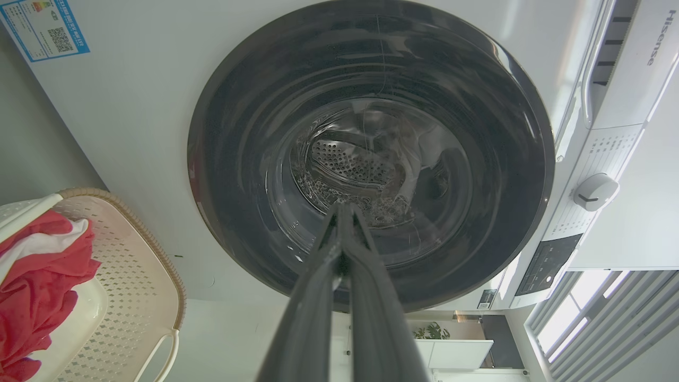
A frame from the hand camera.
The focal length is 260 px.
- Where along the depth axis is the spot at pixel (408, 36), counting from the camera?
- It's roughly 24.3 cm from the lens.
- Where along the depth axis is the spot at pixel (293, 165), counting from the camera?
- It's roughly 39.7 cm from the lens.
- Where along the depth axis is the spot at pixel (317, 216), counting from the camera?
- It's roughly 46.0 cm from the lens.
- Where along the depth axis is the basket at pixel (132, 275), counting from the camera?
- It's roughly 42.3 cm from the lens.
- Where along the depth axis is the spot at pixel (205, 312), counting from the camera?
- It's roughly 74.7 cm from the lens.
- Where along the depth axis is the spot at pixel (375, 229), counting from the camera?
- It's roughly 46.2 cm from the lens.
